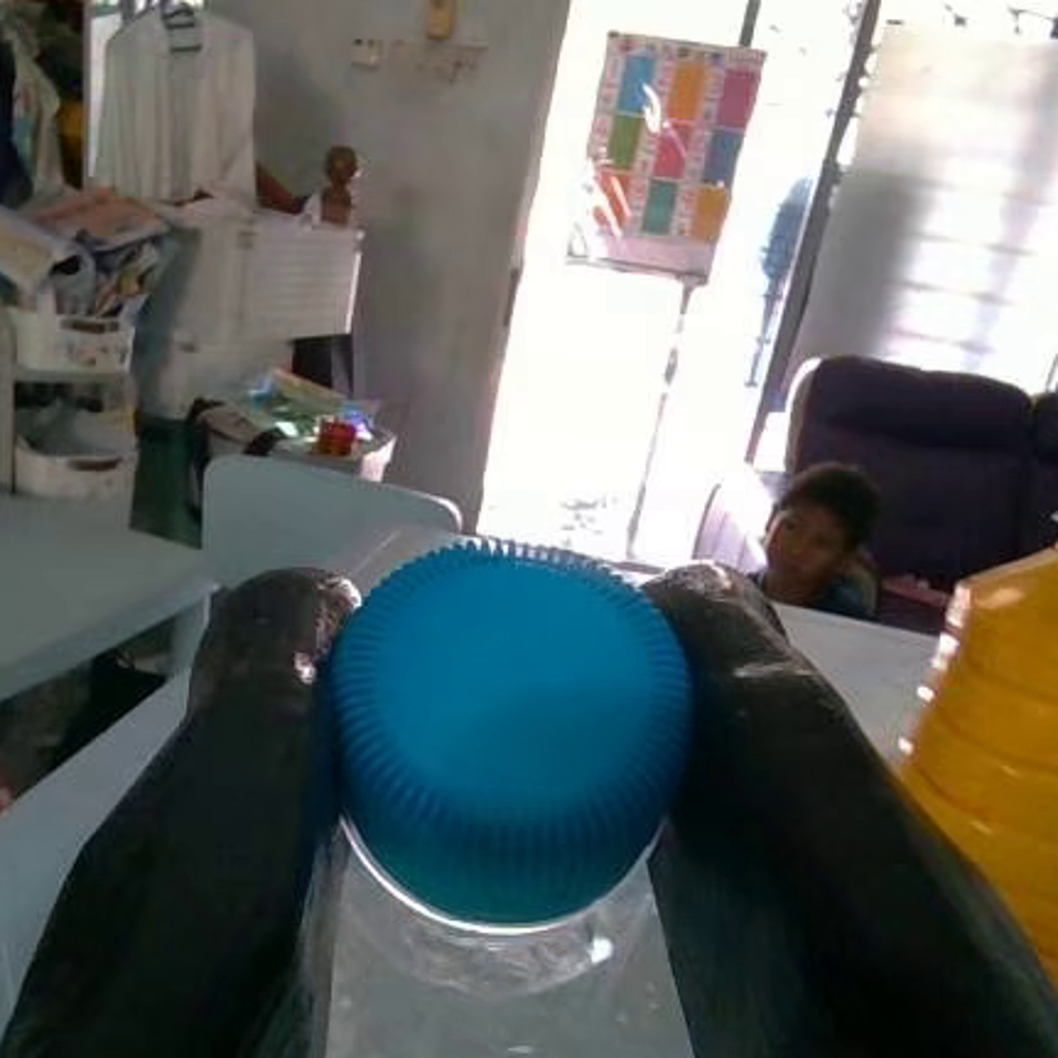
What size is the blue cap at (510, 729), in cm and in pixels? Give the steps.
True size ≈ 3.1 cm
Edges: (510, 546), (510, 924)
Size in the image = 924 − 546 = 378 px
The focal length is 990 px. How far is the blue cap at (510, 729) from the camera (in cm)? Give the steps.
Distance = focal length × true size ÷ size in the image = 990 × 3.1 ÷ 378 = 8.1 cm
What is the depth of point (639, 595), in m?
0.082
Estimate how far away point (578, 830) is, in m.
0.073
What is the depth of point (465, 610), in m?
0.081
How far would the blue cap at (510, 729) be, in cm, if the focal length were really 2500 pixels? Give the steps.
Distance = focal length × true size ÷ size in the image = 2500 × 3.1 ÷ 378 = 20.5 cm
